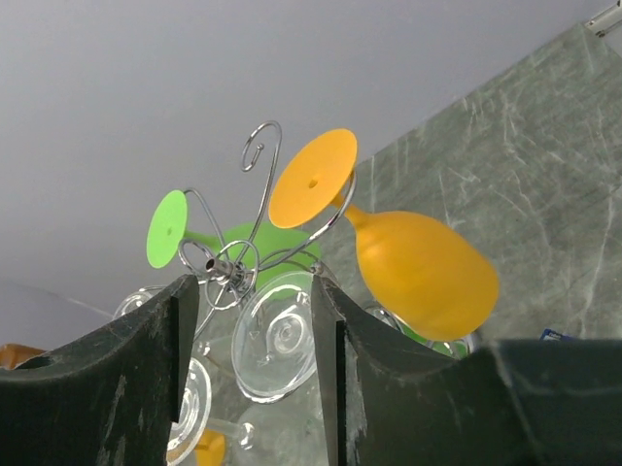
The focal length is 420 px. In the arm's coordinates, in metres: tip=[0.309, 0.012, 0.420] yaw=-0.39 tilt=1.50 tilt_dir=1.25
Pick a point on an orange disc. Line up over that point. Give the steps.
Orange disc: at (313, 179)
Going straight down, the gripper lands at: (555, 431)
Gap right in the image ≈ -0.022 m
Gap up in the image ≈ 0.109 m
Image right, in the arm's axes = (cos(yaw), sin(yaw)) = (cos(-0.39), sin(-0.39)) = (0.925, -0.380)
Image up, in the arm's axes = (-sin(yaw), cos(yaw)) = (0.380, 0.925)
Move = gap right × image right + gap up × image up = -0.022 × (0.925, -0.380) + 0.109 × (0.380, 0.925) = (0.021, 0.109) m
Target = tip + move = (0.309, 0.012) + (0.021, 0.109) = (0.330, 0.121) m
Length of the move = √(0.021² + 0.109²) = 0.111 m
Lined up to begin with (within 0.02 m)? 0.111 ≥ 0.02, so no
